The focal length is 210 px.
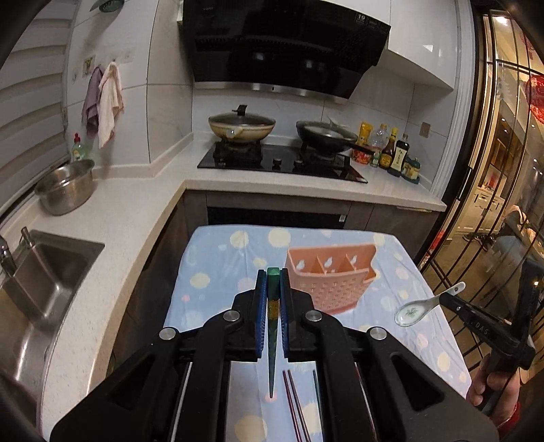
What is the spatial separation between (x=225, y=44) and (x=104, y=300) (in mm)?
1053

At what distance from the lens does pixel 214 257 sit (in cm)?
49.9

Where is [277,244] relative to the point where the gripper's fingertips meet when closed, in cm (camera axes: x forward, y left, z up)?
(43.2, -1.5, -3.0)

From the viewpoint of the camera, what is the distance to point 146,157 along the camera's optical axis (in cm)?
65.3

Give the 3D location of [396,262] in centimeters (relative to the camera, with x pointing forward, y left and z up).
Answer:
(56.0, -38.7, -13.2)

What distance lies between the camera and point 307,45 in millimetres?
665

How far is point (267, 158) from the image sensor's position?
0.978m

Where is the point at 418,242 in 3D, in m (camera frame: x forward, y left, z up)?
(1.042, -0.884, -0.132)

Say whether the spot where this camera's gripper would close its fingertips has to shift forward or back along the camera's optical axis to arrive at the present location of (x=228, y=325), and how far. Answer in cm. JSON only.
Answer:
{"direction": "back", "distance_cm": 6.3}

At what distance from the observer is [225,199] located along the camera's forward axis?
0.784 m

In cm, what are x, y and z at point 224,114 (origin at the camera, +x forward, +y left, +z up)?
(88.9, 22.8, 50.5)

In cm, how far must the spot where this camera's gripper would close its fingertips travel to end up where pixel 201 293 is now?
33.7

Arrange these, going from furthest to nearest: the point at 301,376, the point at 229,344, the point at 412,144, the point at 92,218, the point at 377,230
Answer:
1. the point at 412,144
2. the point at 377,230
3. the point at 92,218
4. the point at 301,376
5. the point at 229,344

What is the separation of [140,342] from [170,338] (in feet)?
1.645

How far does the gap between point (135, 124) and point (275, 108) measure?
809mm

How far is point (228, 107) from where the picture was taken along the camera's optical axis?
1.088 meters

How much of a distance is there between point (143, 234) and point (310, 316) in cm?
49.8

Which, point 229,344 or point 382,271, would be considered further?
point 382,271

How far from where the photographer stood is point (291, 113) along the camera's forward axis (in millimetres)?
1135

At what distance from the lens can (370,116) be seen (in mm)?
1154

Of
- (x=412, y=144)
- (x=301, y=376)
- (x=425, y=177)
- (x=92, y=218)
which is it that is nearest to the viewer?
(x=301, y=376)

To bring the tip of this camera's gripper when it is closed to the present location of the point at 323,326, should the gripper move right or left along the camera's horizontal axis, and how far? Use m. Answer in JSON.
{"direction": "right", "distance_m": 0.018}

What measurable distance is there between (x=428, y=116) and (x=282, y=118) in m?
0.970

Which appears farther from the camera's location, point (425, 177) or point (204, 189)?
point (425, 177)

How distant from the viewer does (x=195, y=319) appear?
0.353 meters

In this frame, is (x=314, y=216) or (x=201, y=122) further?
(x=201, y=122)
